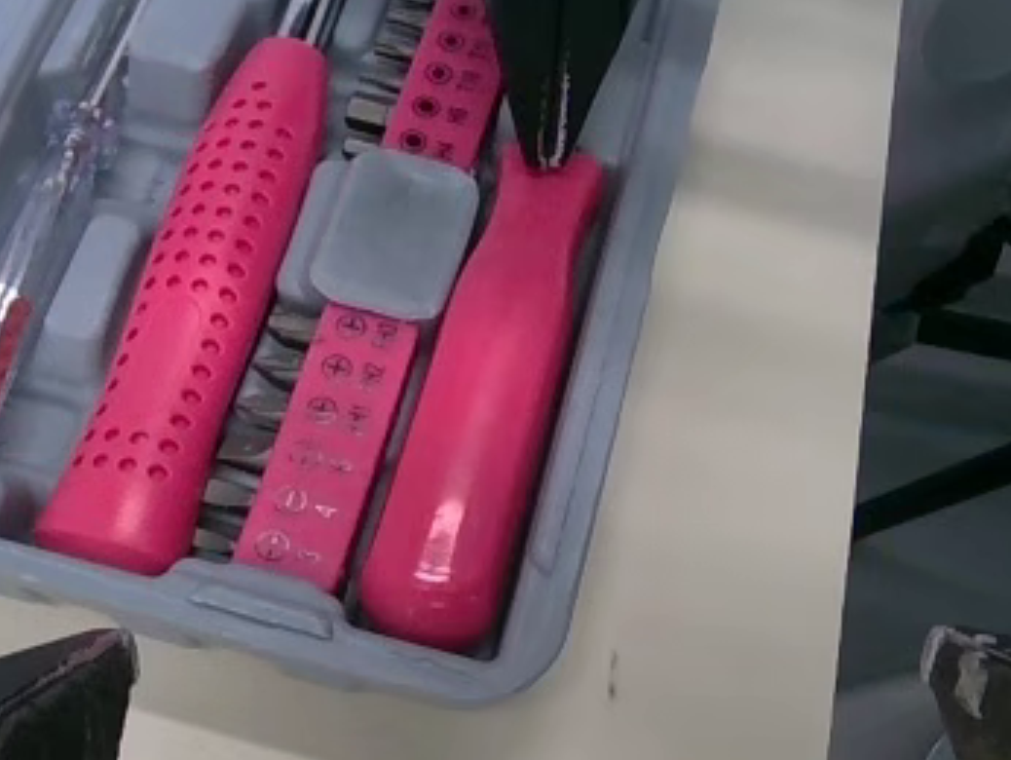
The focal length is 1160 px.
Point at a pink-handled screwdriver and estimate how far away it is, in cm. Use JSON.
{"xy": [124, 507], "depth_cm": 16.6}
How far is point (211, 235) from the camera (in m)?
0.19
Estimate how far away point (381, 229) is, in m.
0.19
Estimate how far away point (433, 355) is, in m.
0.19
